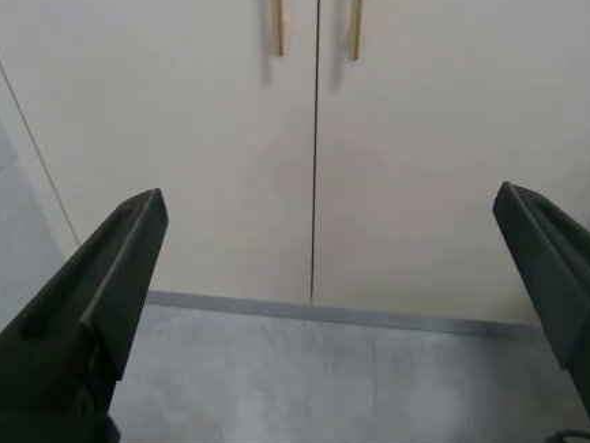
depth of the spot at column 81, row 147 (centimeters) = 58.1
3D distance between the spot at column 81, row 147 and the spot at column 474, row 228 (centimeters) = 54.1
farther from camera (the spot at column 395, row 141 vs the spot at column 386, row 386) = spot at column 386, row 386
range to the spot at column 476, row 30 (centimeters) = 44.8
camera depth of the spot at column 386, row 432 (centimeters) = 69.9
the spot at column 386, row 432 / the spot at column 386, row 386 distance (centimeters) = 7.7
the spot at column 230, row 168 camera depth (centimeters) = 58.4
